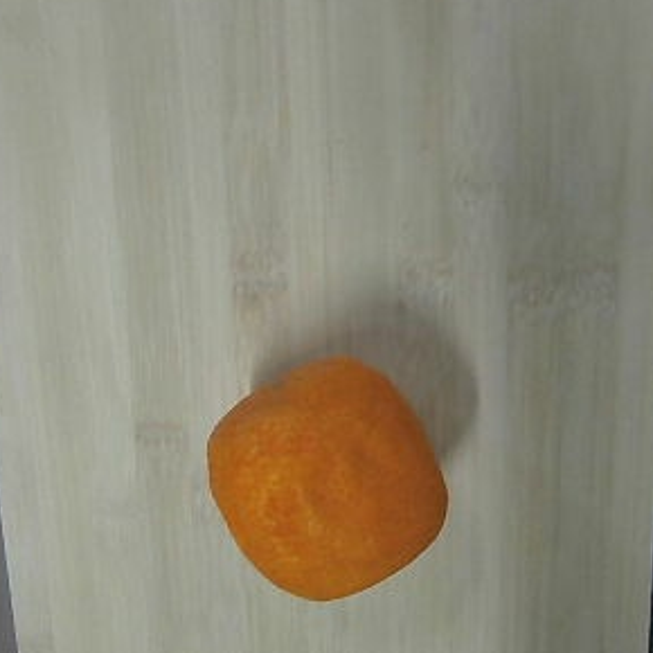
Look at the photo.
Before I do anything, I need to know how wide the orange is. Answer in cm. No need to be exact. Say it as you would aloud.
Six centimetres

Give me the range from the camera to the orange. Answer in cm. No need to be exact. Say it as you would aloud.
Twenty-eight centimetres

